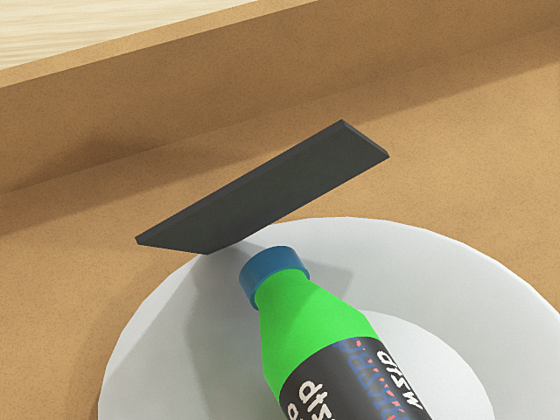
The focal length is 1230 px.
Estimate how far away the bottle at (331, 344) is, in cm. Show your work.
Real span ≈ 5.0 cm
Endpoints: (268, 385), (368, 321)
Apparent span = sqrt((368 - 268)^2 + (385 - 321)^2) = 119 px
Distance = focal length * real span / apparent span = 1230 * 5.0 / 119 = 51.7 cm
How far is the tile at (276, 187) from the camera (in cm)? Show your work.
Real span ≈ 10.1 cm
Endpoints: (167, 249), (367, 137)
Apparent span = sqrt((367 - 167)^2 + (249 - 137)^2) = 229 px
Distance = focal length * real span / apparent span = 1230 * 10.1 / 229 = 54.2 cm
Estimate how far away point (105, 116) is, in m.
0.634
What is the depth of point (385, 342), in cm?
58.1
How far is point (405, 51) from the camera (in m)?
0.700
